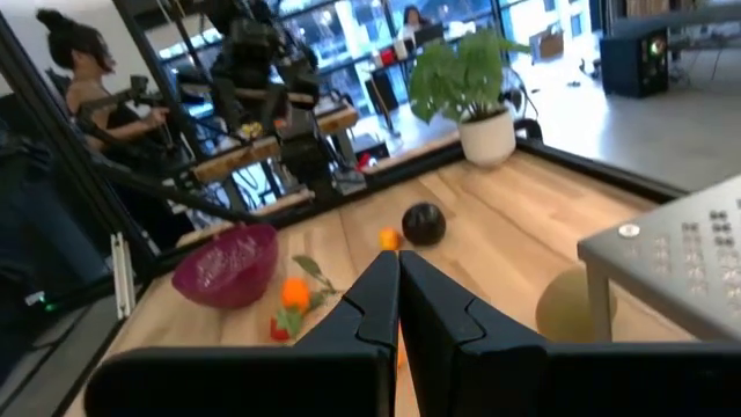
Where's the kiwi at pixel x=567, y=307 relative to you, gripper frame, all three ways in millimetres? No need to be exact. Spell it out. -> right: one hundred forty-one millimetres, down: one hundred seventeen millimetres, forward: one hundred forty-five millimetres
